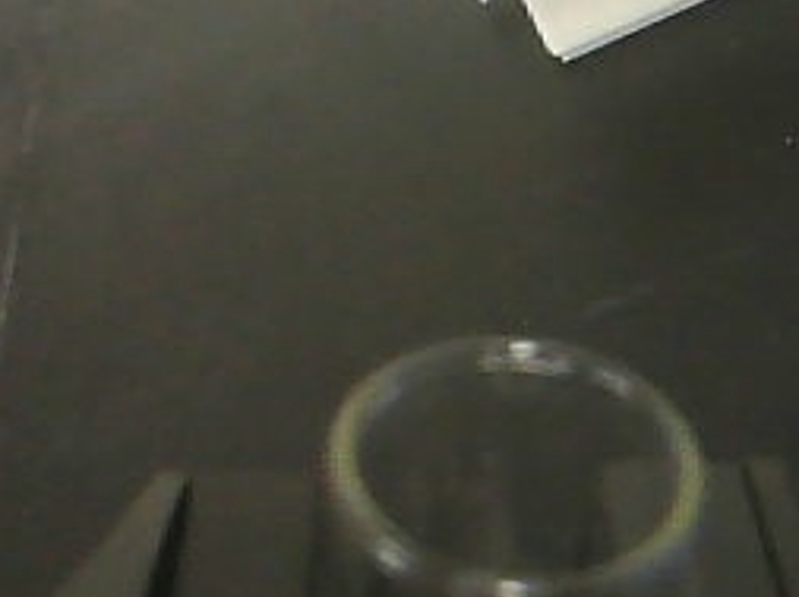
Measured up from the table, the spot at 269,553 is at 0.144 meters.
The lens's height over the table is 0.212 meters.
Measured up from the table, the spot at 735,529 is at 0.131 meters.
